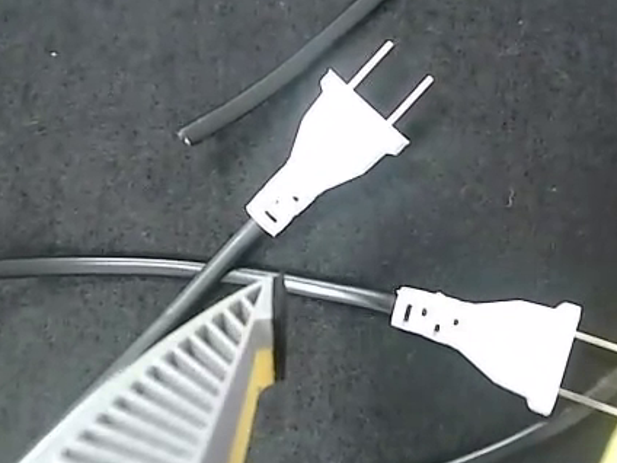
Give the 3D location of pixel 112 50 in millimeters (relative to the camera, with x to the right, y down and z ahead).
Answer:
(-50, -46, 167)

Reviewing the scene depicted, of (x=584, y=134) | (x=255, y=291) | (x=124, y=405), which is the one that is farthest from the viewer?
(x=584, y=134)

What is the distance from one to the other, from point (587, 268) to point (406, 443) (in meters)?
0.056

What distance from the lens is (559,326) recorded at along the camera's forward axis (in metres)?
0.146

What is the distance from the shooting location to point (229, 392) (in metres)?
0.100

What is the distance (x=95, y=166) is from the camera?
0.166m

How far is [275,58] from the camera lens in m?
0.161

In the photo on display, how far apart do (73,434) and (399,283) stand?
0.084m

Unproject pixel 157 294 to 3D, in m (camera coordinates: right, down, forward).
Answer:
(-0.036, 0.015, 0.162)

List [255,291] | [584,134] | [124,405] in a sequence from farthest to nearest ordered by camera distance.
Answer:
1. [584,134]
2. [255,291]
3. [124,405]

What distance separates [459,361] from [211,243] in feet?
0.210

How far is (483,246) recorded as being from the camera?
15.3 centimetres

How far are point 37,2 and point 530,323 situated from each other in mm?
145

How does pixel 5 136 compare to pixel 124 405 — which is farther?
pixel 5 136

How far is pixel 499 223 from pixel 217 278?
67 millimetres

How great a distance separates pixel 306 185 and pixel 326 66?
0.031m

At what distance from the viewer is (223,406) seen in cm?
9.7

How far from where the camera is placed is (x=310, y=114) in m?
0.150

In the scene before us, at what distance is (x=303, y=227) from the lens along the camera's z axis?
0.158 m

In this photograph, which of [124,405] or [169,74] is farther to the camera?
[169,74]

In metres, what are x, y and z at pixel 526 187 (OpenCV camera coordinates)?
(0.050, -0.010, 0.152)

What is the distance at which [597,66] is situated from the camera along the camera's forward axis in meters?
0.152
